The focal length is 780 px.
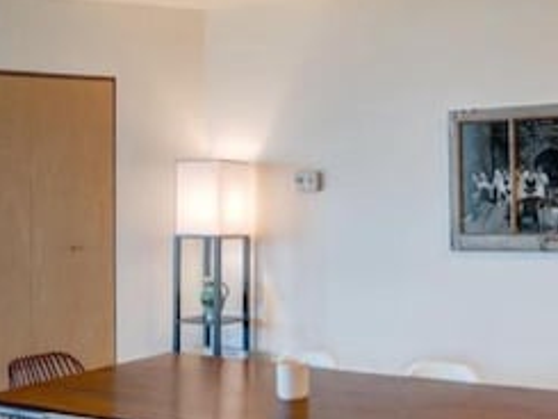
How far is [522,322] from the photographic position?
3.25 metres

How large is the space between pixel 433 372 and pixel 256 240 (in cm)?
148

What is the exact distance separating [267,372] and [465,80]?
5.14 feet

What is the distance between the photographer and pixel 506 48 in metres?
3.31

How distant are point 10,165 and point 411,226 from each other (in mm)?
2030

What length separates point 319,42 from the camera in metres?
3.86

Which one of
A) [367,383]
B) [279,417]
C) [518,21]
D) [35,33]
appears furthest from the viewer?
[35,33]

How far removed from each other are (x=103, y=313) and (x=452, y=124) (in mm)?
2044

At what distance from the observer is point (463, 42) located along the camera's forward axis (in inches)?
135

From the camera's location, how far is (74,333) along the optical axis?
4.13m

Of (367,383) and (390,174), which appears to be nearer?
(367,383)

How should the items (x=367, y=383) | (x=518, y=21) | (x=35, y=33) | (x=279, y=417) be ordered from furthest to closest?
(x=35, y=33) → (x=518, y=21) → (x=367, y=383) → (x=279, y=417)

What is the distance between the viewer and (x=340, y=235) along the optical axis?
379cm

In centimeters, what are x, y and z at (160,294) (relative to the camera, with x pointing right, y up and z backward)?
(-61, -46, -421)

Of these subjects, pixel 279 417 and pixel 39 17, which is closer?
pixel 279 417

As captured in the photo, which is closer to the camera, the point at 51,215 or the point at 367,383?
the point at 367,383

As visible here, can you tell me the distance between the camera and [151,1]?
4127 millimetres

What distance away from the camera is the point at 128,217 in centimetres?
420

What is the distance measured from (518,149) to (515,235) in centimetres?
37

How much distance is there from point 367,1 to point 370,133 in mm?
629

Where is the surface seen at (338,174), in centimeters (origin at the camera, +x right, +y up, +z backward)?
(30, 17, -380)

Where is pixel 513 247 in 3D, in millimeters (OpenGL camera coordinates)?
(1016, -162, -3249)

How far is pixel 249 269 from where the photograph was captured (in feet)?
13.4
